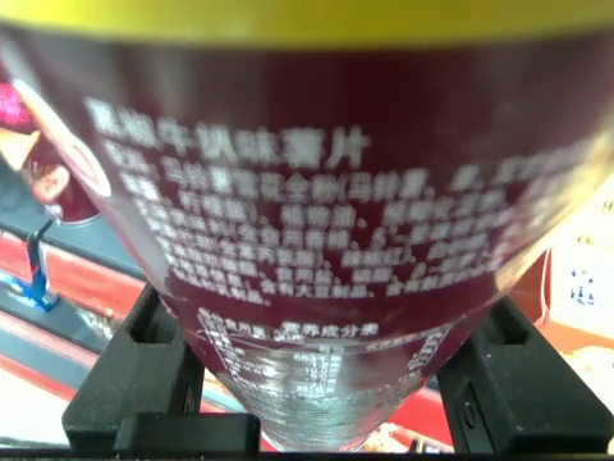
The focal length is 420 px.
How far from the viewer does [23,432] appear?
3.499 feet

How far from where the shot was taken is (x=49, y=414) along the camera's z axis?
3.542 ft

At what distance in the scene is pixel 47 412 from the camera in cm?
108.0

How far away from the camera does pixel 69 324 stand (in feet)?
2.375

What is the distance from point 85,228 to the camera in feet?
1.200
